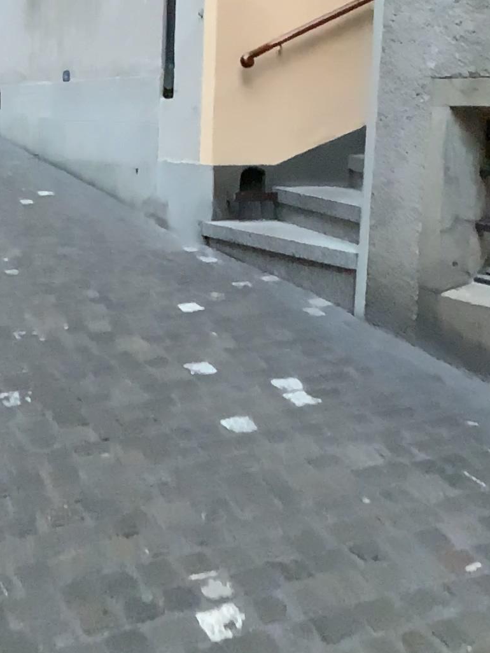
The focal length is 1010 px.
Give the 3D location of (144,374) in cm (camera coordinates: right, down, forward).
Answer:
(-35, 16, 350)

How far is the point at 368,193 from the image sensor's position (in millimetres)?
4169

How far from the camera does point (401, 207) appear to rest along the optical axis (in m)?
3.94

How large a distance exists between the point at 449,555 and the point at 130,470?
88 cm

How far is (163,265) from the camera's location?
4.74 m

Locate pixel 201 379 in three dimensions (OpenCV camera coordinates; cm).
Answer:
(-15, 18, 350)

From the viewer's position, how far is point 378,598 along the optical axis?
2.34m

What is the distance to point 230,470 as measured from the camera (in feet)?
9.47

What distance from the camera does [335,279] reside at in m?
4.66

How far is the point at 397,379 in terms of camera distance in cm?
363

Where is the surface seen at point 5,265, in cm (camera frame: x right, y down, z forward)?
(-109, -28, 453)

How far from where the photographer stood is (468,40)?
3.62m

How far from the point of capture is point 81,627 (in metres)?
2.14
